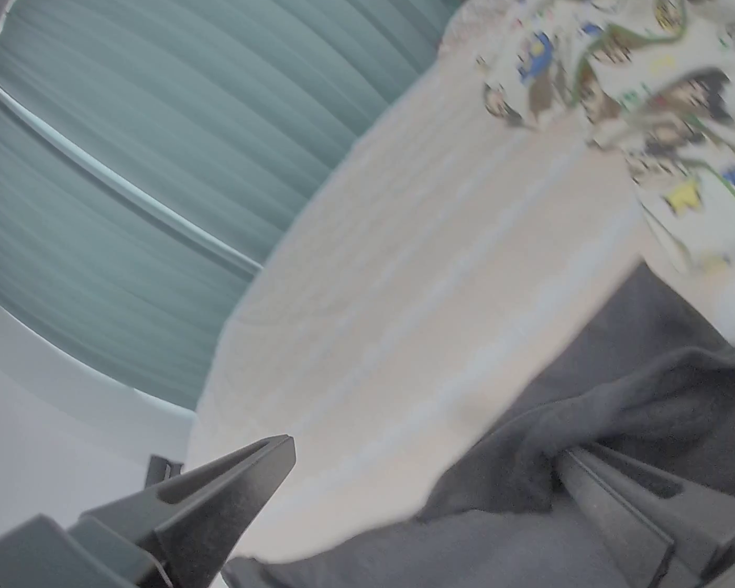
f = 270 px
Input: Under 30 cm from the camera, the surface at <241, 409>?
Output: no
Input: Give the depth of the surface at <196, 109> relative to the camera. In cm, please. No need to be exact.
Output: about 100 cm
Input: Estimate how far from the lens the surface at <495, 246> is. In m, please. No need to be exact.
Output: about 0.19 m
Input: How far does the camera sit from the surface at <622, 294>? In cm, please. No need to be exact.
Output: about 10 cm
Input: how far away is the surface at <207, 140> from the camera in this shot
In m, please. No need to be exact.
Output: about 1.09 m
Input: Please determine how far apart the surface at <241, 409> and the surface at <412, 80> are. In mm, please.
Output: about 1425 mm
